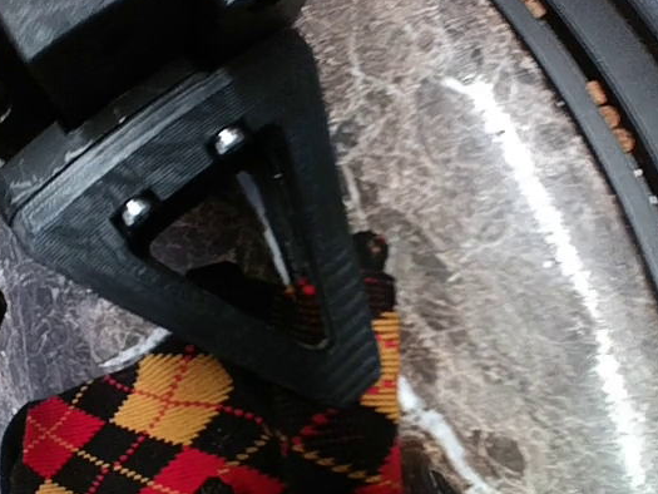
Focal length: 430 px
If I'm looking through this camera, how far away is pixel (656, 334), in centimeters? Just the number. 9.4
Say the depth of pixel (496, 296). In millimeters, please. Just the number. 109
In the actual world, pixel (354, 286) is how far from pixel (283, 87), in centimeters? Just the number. 4.4
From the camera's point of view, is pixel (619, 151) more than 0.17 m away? no
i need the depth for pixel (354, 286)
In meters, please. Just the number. 0.093
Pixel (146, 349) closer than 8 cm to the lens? no
